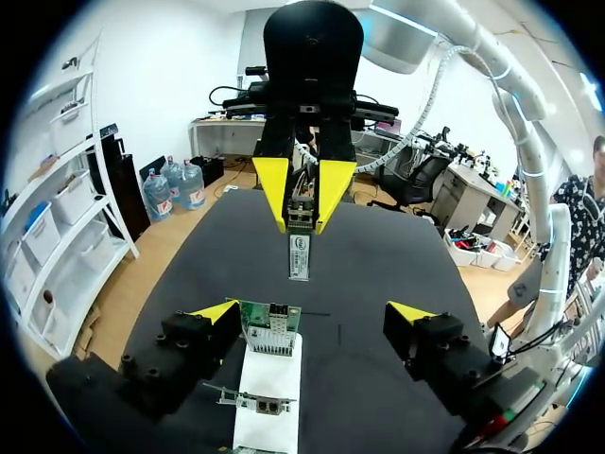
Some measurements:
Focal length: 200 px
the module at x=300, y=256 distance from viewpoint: 13.8 cm
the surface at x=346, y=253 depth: 42.9 cm
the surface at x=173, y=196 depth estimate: 168.6 cm
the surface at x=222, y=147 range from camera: 295.2 cm
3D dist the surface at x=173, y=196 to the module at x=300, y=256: 214.2 cm
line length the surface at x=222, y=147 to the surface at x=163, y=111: 151.5 cm
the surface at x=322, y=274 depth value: 37.6 cm
